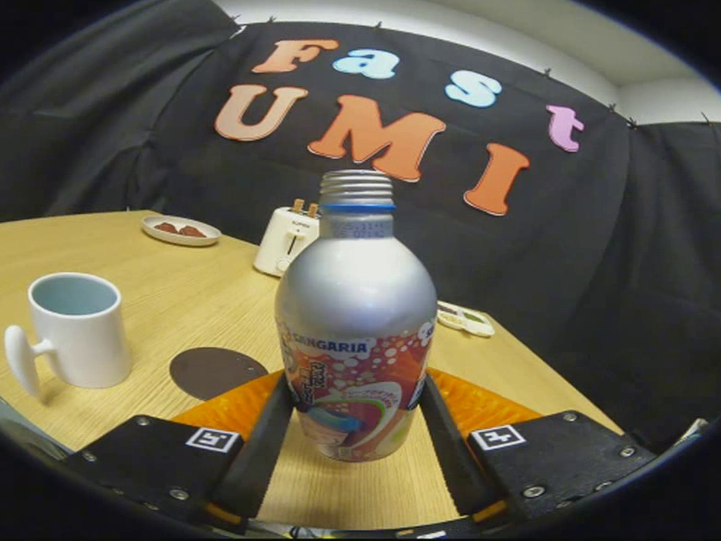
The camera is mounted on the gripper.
Input: closer to camera: the table at pixel (182, 293) or the spot at pixel (415, 315)?
Output: the spot at pixel (415, 315)
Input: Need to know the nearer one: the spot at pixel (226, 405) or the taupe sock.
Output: There isn't a taupe sock in this view.
Input: From the spot at pixel (568, 197), how far is the spot at pixel (551, 306)? Round it.
Output: 17 in
Input: How much further away from here is the white toaster at pixel (286, 240) than the spot at pixel (206, 350)? Round it.
Output: 15 in
